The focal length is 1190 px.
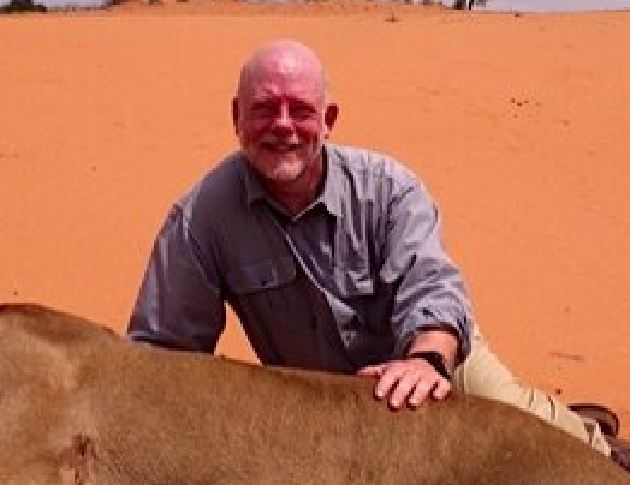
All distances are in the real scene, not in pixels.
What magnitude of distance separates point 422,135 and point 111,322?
709 centimetres

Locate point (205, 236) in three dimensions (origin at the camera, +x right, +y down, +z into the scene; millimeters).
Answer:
(-492, -26, 5323)

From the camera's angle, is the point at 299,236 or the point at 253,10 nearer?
the point at 299,236

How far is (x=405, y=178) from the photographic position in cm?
538

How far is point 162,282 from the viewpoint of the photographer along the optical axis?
528cm

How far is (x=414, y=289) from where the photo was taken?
5.11 m

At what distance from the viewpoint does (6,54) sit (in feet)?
56.2

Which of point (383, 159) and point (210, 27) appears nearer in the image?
point (383, 159)

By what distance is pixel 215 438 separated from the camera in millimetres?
4261

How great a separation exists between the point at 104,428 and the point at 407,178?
6.19 ft

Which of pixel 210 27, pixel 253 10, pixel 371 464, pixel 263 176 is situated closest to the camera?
pixel 371 464

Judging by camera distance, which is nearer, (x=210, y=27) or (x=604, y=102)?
(x=604, y=102)

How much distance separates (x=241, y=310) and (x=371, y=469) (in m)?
1.48

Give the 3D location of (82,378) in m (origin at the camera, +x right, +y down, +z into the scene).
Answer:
(-0.88, 0.51, 4.42)

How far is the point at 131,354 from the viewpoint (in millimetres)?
4541

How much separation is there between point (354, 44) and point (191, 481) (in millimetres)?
16464

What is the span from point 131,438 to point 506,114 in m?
11.9

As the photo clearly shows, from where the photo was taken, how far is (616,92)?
1697cm

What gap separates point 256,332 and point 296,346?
0.21 metres

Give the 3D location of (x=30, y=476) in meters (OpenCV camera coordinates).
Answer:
(-1.01, 0.83, 4.07)

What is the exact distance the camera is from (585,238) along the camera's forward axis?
10932mm

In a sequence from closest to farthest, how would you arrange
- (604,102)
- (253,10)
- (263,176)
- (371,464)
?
(371,464)
(263,176)
(604,102)
(253,10)

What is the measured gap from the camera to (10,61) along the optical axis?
1654 cm
